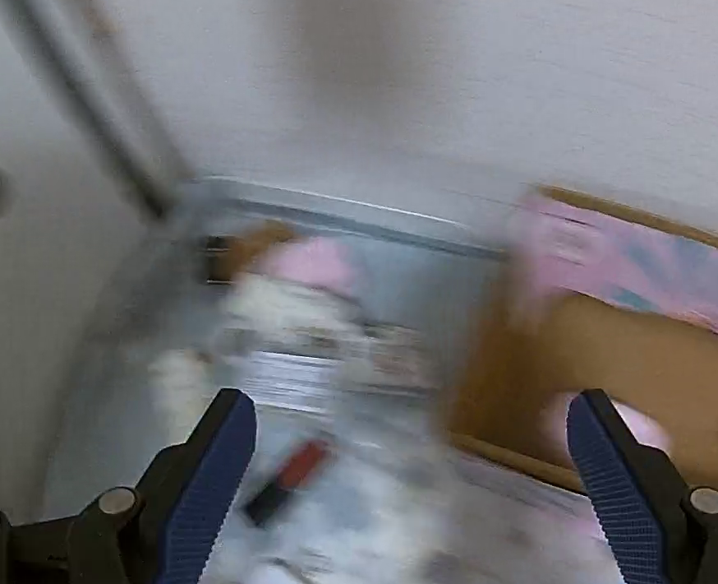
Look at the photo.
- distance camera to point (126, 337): 36.9 cm
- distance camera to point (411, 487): 28.8 cm
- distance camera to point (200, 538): 8.0 cm
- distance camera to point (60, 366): 35.8 cm
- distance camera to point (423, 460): 29.6 cm
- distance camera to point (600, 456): 8.8 cm
